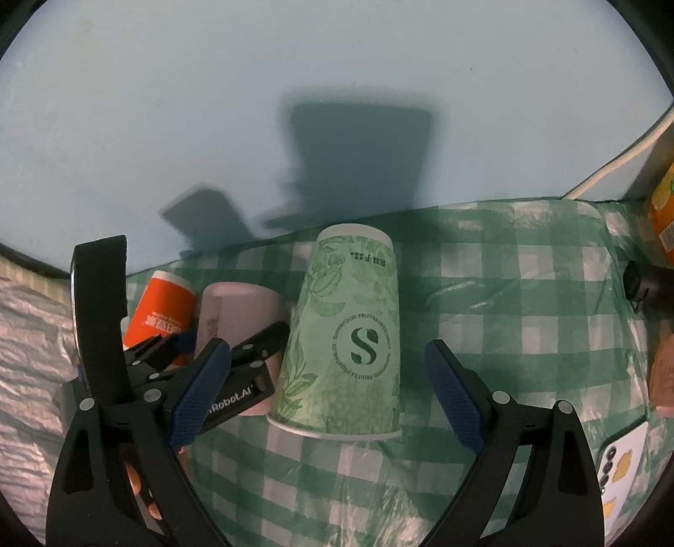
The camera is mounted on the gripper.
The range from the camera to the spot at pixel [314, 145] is 149mm.
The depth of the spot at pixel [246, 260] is 272mm.
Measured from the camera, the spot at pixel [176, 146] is 139mm away.
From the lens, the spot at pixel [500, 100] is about 96mm away.
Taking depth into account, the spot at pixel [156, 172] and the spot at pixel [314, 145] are 126mm apart.
